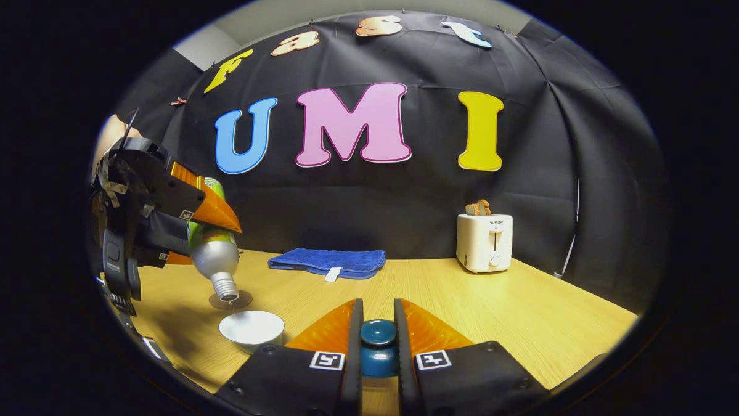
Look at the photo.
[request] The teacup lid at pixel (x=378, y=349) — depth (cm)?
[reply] 8.5
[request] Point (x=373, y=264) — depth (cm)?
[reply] 54.7
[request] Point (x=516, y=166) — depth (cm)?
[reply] 52.3
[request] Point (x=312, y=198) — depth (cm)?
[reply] 66.2
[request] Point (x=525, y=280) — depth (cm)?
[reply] 33.3
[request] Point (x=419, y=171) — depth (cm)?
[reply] 60.0
